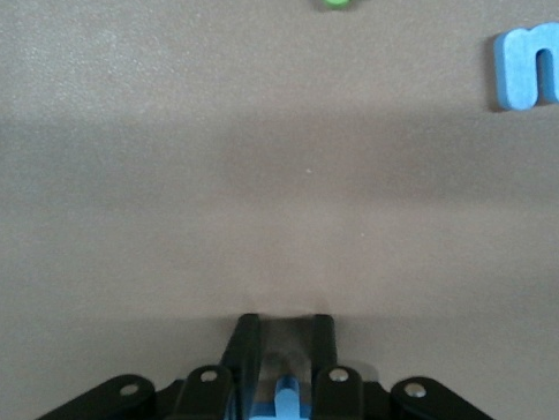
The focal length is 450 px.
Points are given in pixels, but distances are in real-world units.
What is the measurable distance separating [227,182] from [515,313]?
10.8 cm

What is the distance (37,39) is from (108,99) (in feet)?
0.092

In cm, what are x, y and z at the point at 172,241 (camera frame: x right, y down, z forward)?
(-3.6, 1.0, 15.4)

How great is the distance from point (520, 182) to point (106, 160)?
13.5cm

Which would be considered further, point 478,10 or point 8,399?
point 8,399

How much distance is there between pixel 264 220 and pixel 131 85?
0.060 metres

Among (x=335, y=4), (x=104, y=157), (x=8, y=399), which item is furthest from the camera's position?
(x=8, y=399)

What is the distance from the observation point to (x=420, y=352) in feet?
0.511

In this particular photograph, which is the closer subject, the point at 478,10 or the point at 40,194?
the point at 478,10

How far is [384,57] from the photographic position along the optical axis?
0.439 feet

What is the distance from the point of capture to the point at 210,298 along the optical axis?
15.8 centimetres

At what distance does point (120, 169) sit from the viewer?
0.149 metres

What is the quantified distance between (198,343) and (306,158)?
0.076 m

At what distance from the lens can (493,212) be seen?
0.466 feet

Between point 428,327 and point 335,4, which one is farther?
point 428,327

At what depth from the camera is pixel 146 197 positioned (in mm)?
151

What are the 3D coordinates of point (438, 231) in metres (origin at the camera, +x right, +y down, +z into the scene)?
(0.053, 0.007, 0.145)

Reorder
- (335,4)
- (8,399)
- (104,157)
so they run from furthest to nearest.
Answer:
(8,399)
(104,157)
(335,4)

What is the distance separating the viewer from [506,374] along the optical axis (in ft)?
0.508

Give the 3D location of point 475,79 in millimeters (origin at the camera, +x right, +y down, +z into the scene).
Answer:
(61, -41, 133)

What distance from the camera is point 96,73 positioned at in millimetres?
143

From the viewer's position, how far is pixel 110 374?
16.8 cm
